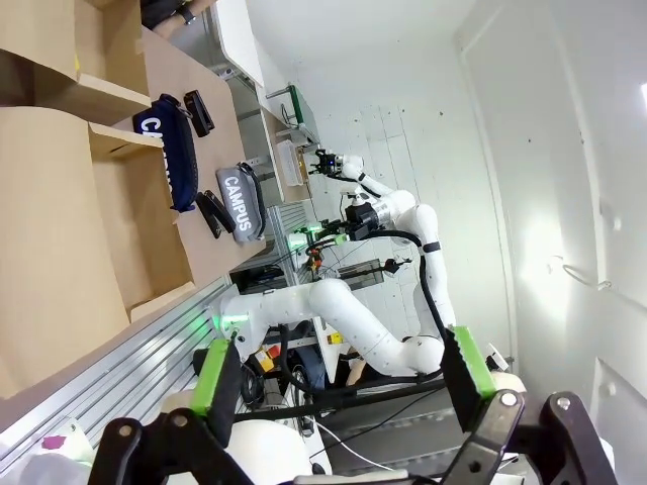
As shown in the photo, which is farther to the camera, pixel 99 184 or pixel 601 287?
pixel 601 287

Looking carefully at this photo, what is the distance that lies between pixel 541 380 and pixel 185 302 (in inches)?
132.85

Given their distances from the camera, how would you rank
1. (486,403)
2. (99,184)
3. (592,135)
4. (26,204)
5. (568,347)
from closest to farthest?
(486,403) → (26,204) → (99,184) → (592,135) → (568,347)

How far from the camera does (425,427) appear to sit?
308.3 centimetres

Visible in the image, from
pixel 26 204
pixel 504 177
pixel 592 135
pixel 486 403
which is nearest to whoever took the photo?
pixel 486 403

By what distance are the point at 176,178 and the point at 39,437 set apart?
1.619 ft

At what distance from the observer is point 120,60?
48.8cm

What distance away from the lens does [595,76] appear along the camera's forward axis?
52.89 inches

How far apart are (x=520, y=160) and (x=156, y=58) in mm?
2685

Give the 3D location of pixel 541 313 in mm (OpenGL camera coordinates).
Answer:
(1890, -571, -2762)

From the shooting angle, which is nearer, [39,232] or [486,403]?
[486,403]

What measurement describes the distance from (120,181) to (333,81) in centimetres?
304.9

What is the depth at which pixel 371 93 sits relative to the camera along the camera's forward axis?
3164 mm

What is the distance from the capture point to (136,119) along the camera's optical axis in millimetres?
579

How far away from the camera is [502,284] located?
3.394 meters

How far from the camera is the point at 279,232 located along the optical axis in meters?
2.153

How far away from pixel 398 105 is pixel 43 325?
3.359 m

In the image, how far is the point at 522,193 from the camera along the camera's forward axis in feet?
8.731

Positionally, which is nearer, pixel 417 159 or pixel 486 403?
pixel 486 403

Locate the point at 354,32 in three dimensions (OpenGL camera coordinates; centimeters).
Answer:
(25.7, 179.1, -268.6)

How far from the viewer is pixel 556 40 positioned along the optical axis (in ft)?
5.073

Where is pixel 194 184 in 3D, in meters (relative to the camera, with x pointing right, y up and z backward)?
(-0.237, 0.117, -0.641)

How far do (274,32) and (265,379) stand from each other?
8.202 ft
